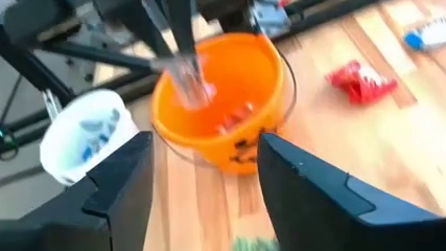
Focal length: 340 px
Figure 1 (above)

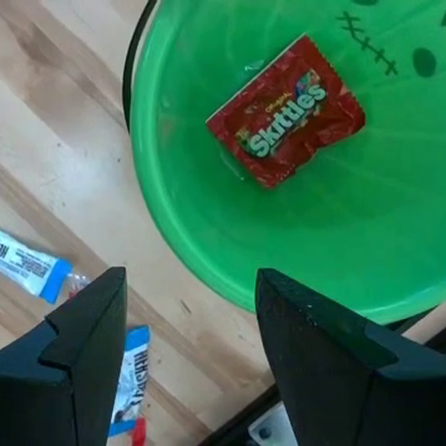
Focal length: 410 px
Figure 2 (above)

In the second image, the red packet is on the right.
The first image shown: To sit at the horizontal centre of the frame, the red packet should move left.
